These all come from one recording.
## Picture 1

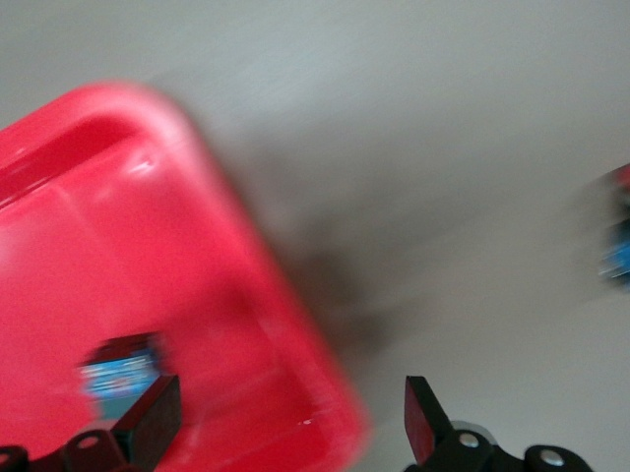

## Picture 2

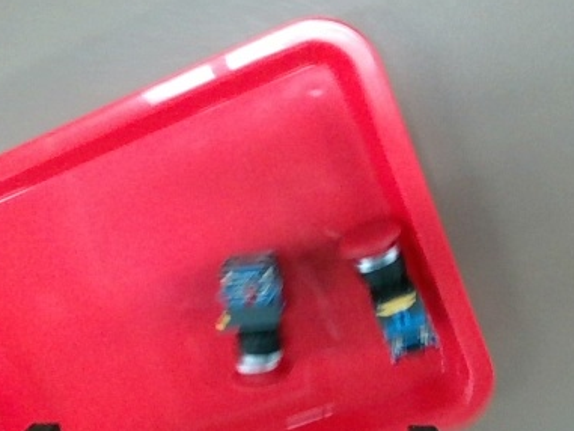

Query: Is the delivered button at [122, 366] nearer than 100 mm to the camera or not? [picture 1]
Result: No.
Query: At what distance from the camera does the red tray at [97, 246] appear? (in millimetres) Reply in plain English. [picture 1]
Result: Roughly 215 mm from the viewpoint.
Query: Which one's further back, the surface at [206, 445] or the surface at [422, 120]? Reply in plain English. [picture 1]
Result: I'd go with the surface at [206, 445].
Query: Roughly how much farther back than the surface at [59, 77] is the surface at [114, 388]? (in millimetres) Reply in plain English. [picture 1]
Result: I'd say 29 mm.
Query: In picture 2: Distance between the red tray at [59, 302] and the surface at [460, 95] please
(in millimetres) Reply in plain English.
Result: That's roughly 288 mm.
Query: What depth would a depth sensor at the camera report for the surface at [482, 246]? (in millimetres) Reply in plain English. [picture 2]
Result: Close to 371 mm.
